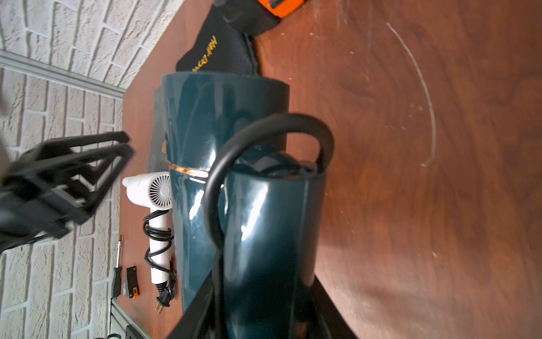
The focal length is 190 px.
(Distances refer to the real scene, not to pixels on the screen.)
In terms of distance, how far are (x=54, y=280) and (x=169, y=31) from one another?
772 mm

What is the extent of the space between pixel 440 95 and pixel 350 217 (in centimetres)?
10.7

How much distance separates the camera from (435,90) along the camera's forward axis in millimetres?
136

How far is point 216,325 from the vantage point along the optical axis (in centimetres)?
7.1

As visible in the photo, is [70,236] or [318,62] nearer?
[318,62]

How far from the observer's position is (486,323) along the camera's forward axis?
11.6 centimetres

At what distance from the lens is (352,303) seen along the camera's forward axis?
0.542 feet

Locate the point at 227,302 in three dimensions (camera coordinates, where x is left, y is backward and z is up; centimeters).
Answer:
(1.3, -7.1, -4.7)

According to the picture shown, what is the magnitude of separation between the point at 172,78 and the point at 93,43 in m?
0.75

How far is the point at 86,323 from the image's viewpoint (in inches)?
24.57

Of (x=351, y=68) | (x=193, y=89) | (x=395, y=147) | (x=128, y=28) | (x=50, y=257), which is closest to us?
(x=193, y=89)

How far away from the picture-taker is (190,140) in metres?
0.08

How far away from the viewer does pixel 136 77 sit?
2.060ft

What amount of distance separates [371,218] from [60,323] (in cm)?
92.4

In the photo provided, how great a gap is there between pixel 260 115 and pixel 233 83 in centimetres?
1.5

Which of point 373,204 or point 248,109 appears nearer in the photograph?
point 248,109

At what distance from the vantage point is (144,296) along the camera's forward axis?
0.48m

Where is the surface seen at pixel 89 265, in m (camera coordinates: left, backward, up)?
(0.591, -0.651, -0.319)

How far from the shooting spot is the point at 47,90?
64.3cm

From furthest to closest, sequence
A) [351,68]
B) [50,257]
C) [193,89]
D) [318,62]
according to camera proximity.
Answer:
[50,257], [318,62], [351,68], [193,89]

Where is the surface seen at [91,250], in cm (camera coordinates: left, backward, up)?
(59.2, -66.1, -27.5)

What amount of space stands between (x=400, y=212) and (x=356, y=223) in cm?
3.5

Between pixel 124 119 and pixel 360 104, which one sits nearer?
pixel 360 104
